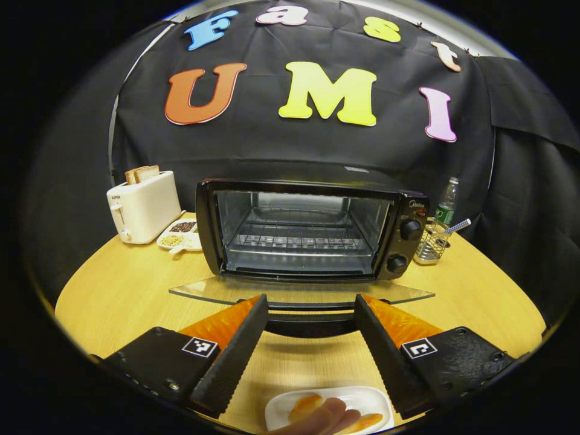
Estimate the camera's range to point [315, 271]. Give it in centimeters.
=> 29.3 centimeters
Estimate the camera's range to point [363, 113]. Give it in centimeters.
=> 53.4 centimeters
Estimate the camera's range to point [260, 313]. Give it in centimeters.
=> 12.0 centimeters
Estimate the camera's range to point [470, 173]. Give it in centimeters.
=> 52.8 centimeters
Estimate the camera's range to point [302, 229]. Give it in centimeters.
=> 40.1 centimeters
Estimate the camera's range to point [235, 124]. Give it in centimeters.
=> 53.9 centimeters
